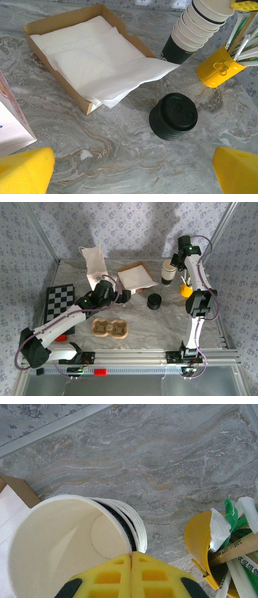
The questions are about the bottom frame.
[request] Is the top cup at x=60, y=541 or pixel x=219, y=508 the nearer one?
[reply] That's the top cup at x=60, y=541.
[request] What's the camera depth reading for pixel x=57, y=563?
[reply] 13.6 centimetres, roughly.
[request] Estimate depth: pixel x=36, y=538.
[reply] I'd estimate 11.9 centimetres.
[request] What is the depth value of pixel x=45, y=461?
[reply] 32.6 centimetres, roughly.
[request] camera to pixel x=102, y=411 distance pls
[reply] Its depth is about 31.9 centimetres.
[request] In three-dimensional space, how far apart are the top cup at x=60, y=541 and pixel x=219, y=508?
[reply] Approximately 26.3 centimetres.
